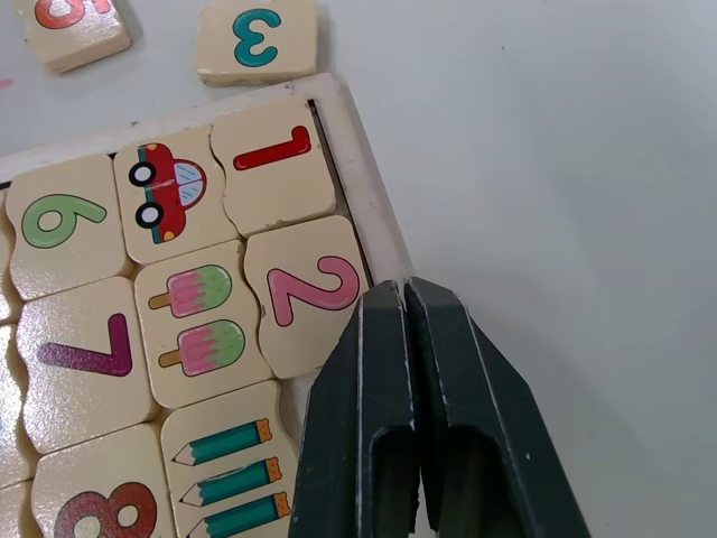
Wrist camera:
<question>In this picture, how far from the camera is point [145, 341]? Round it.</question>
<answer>10 cm</answer>
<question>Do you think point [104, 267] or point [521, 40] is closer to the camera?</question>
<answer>Point [104, 267]</answer>
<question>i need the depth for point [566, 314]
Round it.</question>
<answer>10 cm</answer>
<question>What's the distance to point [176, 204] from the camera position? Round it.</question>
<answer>11 cm</answer>
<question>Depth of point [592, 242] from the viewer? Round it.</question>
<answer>11 cm</answer>
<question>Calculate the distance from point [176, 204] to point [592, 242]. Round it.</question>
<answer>11 cm</answer>
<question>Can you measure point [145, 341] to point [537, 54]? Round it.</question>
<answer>13 cm</answer>
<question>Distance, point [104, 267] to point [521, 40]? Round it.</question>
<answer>13 cm</answer>
